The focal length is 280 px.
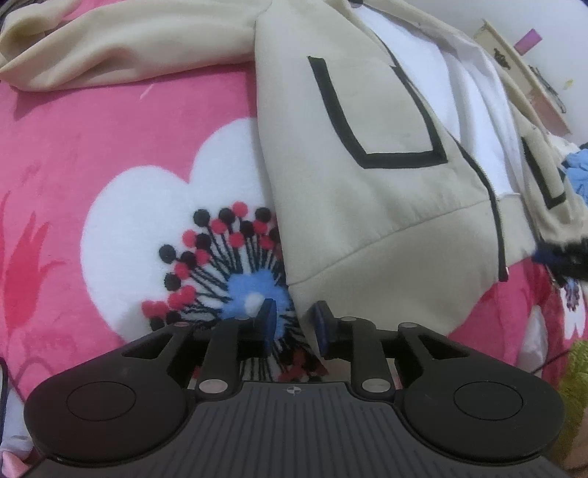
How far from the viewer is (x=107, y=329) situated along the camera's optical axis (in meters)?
0.117

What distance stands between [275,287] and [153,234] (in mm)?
75

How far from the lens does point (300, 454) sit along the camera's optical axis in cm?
4.3

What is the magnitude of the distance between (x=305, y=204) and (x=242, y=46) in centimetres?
14.5

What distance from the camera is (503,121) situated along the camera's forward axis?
0.838 ft

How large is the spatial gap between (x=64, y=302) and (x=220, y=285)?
0.311 ft

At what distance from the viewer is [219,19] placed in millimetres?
158

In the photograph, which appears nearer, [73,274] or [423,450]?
[423,450]

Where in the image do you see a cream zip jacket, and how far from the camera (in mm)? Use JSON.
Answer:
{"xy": [368, 206], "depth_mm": 154}

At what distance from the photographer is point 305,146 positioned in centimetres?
15.5

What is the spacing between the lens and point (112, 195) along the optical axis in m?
0.136

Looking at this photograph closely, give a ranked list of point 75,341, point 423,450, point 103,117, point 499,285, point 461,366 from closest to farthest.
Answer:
point 423,450 → point 461,366 → point 75,341 → point 103,117 → point 499,285

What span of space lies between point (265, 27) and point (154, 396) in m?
0.237

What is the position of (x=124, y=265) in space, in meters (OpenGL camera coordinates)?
(-0.093, -0.011, -0.129)

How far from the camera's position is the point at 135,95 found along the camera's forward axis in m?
0.157

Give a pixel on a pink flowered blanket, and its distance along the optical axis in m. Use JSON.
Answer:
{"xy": [92, 154], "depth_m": 0.136}

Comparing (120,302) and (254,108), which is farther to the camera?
(254,108)

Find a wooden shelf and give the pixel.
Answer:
(529, 74)

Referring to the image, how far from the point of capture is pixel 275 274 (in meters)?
0.153

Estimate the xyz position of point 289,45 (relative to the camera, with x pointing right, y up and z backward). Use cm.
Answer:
(-0.5, 14.5, -16.4)
